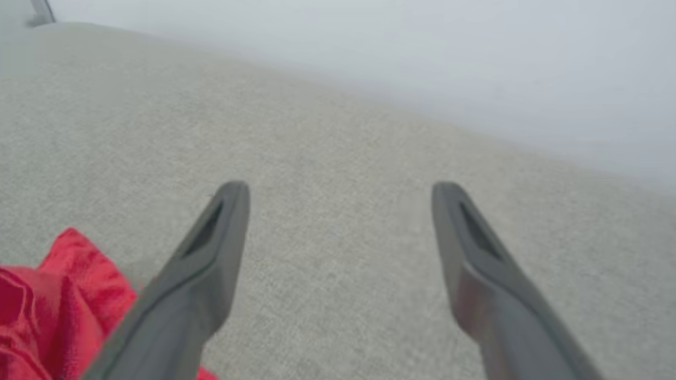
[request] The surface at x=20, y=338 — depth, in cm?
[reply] 18.6 cm
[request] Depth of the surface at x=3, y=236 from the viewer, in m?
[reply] 0.310 m
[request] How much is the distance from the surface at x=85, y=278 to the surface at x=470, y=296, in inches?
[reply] 8.9 in
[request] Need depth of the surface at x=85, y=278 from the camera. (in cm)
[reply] 24.4 cm
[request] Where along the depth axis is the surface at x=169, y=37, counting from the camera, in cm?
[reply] 83.2 cm
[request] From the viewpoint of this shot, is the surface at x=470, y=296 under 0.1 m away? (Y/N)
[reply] Y
